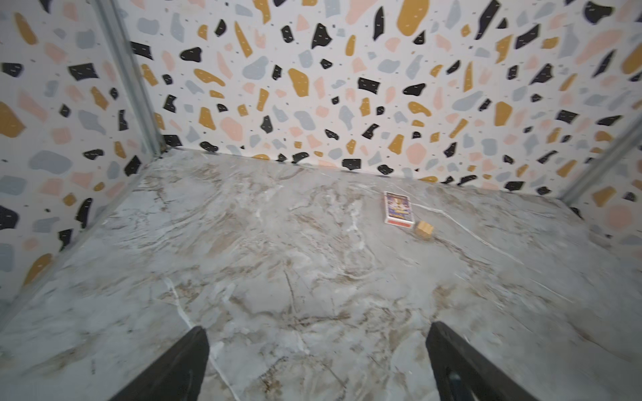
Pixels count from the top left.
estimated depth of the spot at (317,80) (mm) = 515
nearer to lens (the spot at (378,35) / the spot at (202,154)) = spot at (378,35)
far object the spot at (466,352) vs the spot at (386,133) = spot at (386,133)
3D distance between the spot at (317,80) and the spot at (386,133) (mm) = 217
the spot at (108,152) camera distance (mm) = 477
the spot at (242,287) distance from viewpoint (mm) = 349
